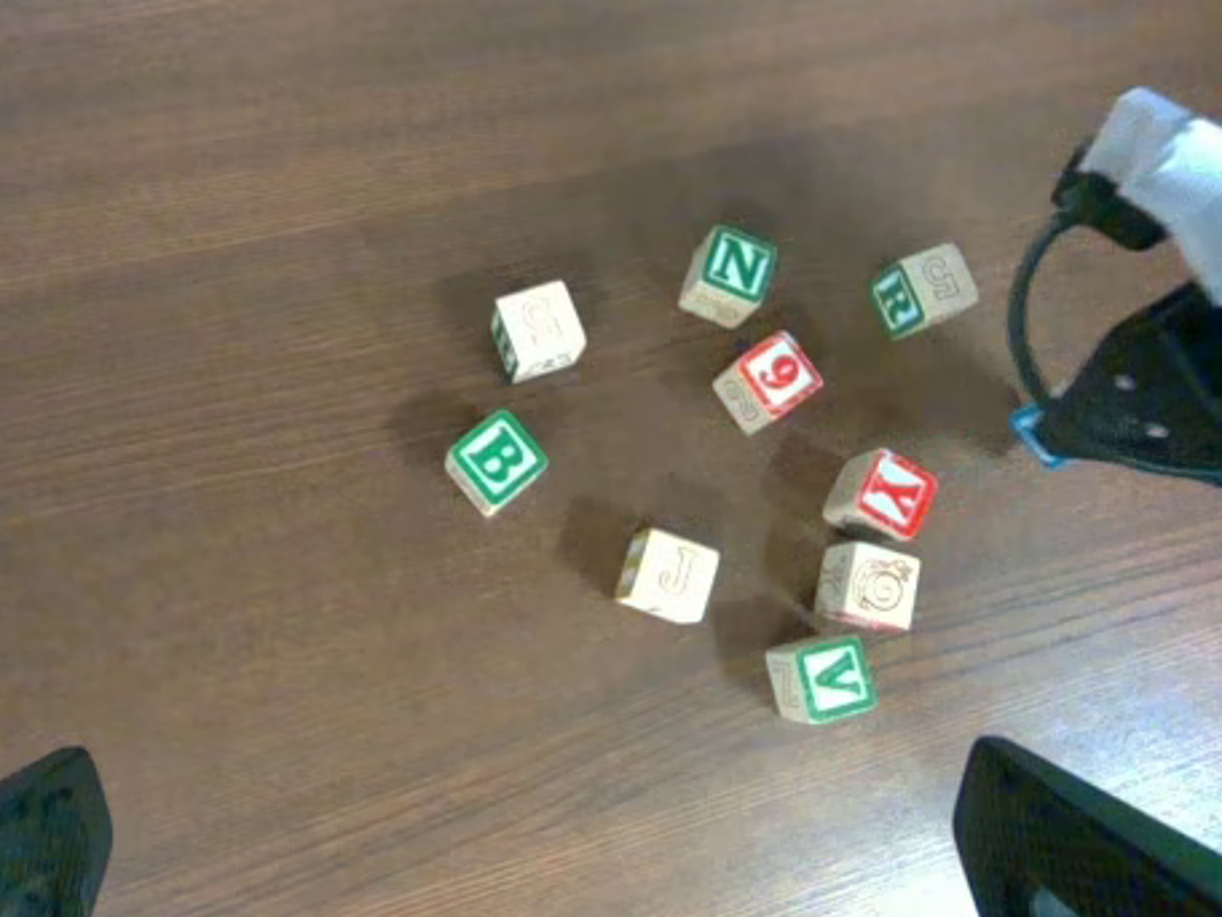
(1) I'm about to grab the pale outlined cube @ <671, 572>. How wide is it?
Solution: approx. 3.6 cm
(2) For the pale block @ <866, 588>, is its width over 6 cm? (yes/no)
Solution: no
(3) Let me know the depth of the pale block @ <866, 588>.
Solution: approx. 36.5 cm
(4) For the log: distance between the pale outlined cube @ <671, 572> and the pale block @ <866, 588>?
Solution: approx. 8.5 cm
